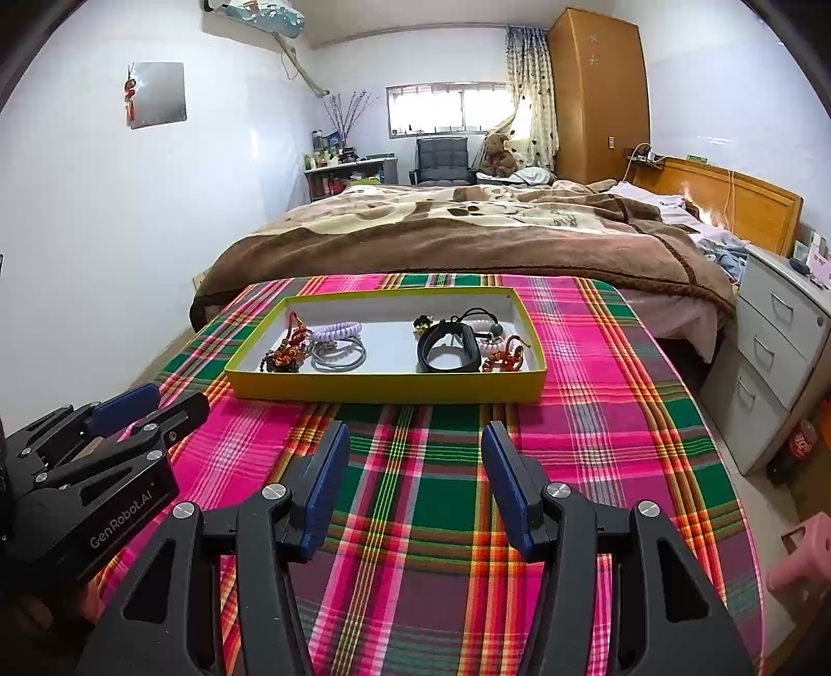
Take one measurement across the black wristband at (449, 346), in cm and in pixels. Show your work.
True size ≈ 5.6 cm
Edges: (417, 346), (478, 346)
Apparent size = 478 - 417 = 61 px
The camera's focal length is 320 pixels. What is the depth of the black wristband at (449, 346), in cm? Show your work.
Distance = focal length · true size / apparent size = 320 · 5.6 / 61 = 29.4 cm
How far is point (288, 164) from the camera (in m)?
2.126
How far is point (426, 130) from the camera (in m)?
2.468
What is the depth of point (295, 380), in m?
0.249
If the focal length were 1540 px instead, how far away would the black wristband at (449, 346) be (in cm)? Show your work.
Distance = focal length · true size / apparent size = 1540 · 5.6 / 61 = 141.4 cm
